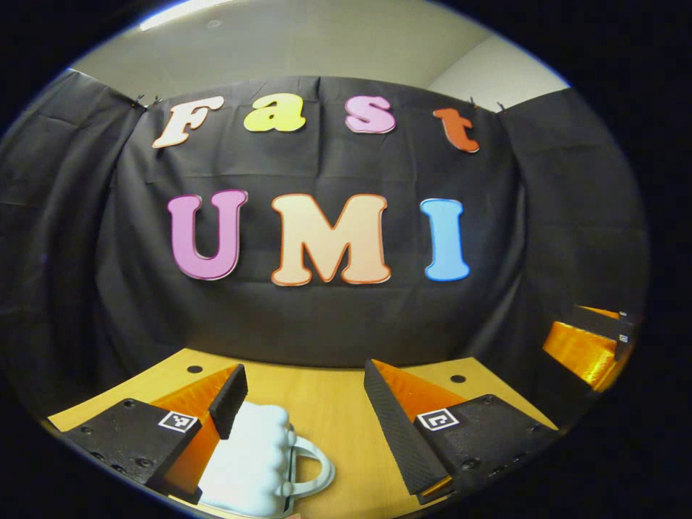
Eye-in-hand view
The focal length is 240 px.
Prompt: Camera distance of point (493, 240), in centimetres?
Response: 68.7 cm, roughly.

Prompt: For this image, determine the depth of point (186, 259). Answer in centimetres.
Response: Looks like 59.3 cm.

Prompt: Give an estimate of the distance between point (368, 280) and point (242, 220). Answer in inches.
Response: It comes to 16.2 in.

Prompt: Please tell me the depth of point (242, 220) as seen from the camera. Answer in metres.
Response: It's 0.608 m away.

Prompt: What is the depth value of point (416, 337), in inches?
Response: Looks like 26.6 in.

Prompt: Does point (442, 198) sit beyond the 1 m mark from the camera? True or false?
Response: false

